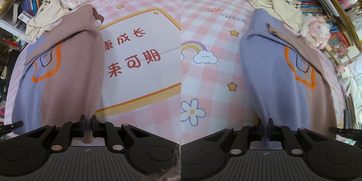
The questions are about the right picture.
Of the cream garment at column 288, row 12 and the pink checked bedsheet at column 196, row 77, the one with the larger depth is the cream garment.
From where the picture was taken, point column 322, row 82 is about 365 mm away.
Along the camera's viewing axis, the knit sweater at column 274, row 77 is 212 mm out.
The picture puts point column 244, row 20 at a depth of 254 mm.
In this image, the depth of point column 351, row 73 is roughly 1197 mm.
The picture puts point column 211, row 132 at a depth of 115 mm.
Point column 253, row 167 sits 43 mm from the camera.
